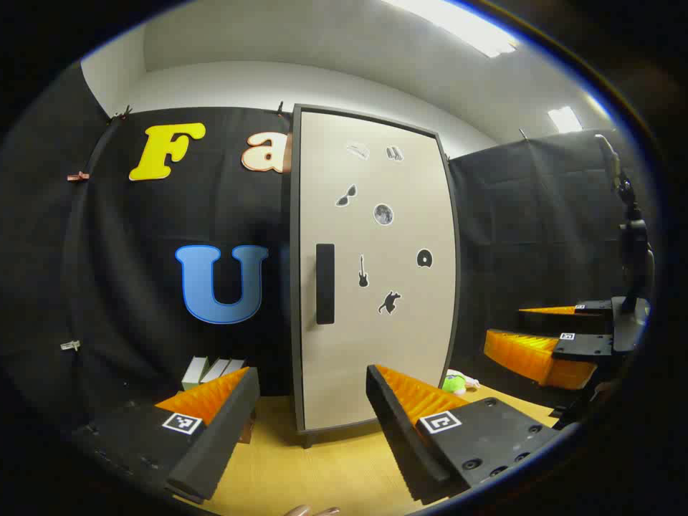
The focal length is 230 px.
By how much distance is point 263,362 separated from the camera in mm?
758

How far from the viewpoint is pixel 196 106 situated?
647 millimetres

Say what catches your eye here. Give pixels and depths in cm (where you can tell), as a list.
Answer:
- wooden table (312, 474)
- tall beige cabinet (381, 322): 42.8 cm
- dark stand (631, 236)
- black vertical handle (325, 283): 36.1 cm

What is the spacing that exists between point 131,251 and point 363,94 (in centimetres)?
150.7

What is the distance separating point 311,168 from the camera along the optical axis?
401 millimetres

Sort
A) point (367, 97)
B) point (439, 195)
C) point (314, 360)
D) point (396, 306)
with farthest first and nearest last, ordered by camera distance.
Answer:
point (367, 97)
point (439, 195)
point (396, 306)
point (314, 360)

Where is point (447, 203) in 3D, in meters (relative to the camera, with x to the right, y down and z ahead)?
(0.258, -0.150, 0.509)

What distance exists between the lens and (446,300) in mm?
488

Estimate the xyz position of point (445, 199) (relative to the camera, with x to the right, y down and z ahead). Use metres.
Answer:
(0.252, -0.160, 0.507)

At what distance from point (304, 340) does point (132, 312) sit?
2.189ft

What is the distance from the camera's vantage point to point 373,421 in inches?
16.67

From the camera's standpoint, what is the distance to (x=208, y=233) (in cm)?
69.1

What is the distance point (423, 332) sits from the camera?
1.516 ft

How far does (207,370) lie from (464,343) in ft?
4.452

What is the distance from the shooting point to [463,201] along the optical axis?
1.251 metres

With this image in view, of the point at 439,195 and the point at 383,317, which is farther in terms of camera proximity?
the point at 439,195

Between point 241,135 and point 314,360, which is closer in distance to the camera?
point 314,360

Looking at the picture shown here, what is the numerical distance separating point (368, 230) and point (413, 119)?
4.206ft
